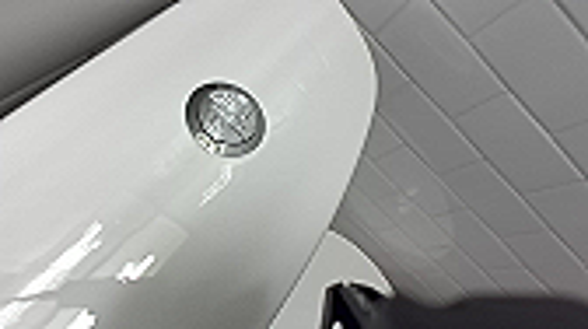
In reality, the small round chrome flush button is 5 cm wide.
